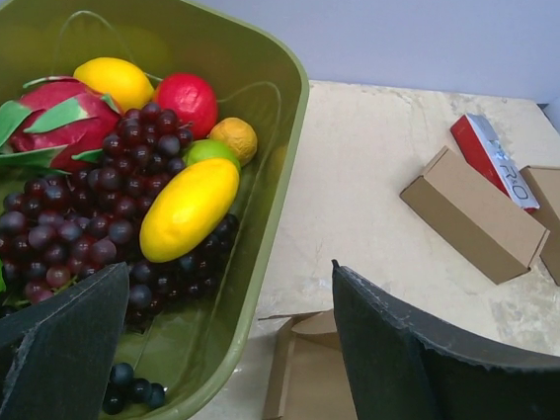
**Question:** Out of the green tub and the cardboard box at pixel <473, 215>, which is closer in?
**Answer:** Going with the green tub.

